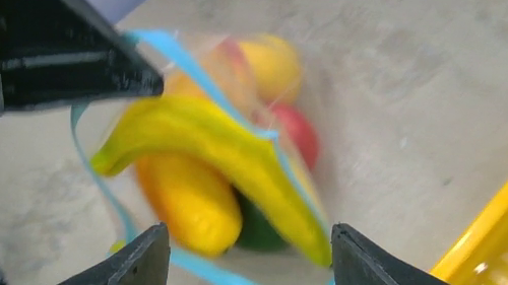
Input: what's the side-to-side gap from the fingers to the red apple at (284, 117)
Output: About 2.7 centimetres right, I think.
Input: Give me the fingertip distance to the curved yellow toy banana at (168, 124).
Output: Close to 12.2 centimetres.
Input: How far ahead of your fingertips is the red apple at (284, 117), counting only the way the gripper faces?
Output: About 20.1 centimetres along the axis.
